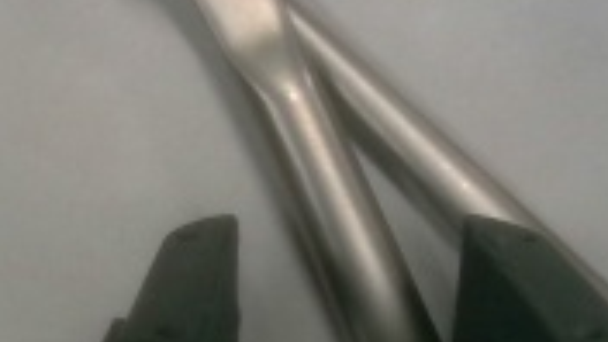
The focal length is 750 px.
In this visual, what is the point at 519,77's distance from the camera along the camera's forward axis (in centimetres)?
11.7

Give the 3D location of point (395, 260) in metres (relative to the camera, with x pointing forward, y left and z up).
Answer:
(0.092, -0.011, -0.011)

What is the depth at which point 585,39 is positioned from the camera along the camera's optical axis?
11.8 centimetres

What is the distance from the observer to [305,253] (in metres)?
0.11

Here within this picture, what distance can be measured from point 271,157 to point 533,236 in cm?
4.5

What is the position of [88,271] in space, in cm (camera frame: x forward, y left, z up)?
(11.5, 3.3, -1.6)

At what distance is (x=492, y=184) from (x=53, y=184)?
0.07 m

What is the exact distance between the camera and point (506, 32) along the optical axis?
11.8 cm

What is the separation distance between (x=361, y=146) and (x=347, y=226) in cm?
2.1

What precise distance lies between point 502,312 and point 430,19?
0.06 m

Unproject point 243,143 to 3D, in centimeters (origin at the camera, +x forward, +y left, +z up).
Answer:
(11.7, 0.9, 0.4)

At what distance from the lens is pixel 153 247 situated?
11.5cm

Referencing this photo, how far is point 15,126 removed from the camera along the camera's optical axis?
11.8cm

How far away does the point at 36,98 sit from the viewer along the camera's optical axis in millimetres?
118

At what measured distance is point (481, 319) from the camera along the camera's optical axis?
0.08m

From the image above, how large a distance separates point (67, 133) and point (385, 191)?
5.0 cm

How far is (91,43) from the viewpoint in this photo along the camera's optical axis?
11.9 centimetres

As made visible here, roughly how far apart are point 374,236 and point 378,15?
0.04m
